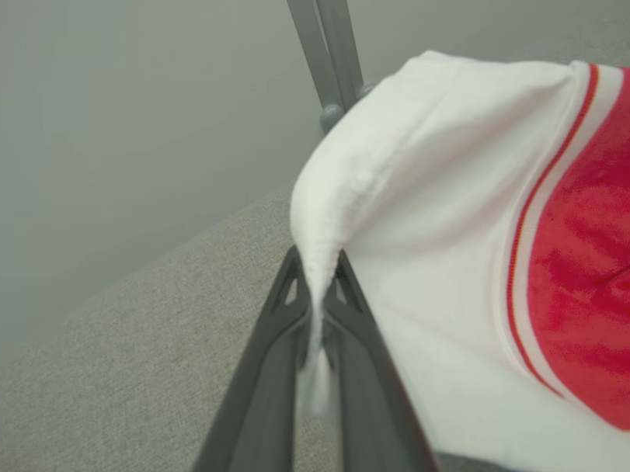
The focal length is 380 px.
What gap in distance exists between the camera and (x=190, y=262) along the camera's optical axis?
276 millimetres

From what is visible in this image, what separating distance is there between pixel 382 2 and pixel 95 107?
38.8 centimetres

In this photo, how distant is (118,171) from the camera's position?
1.617 ft

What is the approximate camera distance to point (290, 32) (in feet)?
1.55

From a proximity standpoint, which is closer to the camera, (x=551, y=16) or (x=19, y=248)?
(x=19, y=248)

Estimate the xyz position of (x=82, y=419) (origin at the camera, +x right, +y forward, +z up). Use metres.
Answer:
(-0.135, 0.210, -0.107)

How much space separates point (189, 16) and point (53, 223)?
0.33m

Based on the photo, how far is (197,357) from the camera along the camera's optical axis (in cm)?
21.5

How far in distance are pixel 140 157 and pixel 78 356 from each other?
318mm

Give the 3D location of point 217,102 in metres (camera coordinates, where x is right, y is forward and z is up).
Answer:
(-0.127, 0.490, 0.175)

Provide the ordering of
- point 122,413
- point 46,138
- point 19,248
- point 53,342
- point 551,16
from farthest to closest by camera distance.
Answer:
point 551,16 → point 19,248 → point 46,138 → point 53,342 → point 122,413

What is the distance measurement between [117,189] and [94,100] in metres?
0.12

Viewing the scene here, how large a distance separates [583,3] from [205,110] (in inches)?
25.59

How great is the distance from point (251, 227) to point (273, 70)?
0.983 feet

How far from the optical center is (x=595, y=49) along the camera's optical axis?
0.31m

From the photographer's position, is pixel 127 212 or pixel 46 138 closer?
pixel 46 138

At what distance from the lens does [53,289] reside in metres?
0.56

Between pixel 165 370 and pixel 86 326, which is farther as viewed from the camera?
pixel 86 326

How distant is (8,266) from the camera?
511 millimetres

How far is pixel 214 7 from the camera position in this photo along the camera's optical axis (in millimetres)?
422

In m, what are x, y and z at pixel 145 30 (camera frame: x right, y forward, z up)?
(-0.188, 0.407, 0.229)

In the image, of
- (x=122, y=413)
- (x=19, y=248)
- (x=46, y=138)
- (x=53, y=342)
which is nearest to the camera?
(x=122, y=413)

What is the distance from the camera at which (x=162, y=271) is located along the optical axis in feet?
0.92
